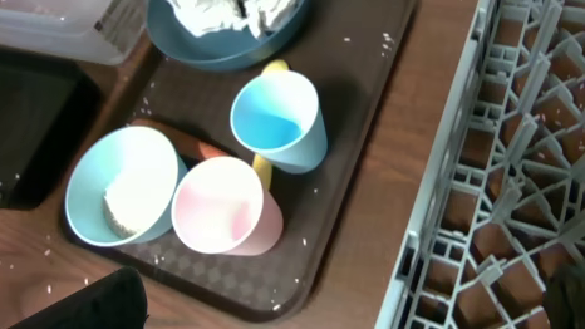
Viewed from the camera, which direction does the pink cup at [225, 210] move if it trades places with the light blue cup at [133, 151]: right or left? left
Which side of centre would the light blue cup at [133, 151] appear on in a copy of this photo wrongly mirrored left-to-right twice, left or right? left
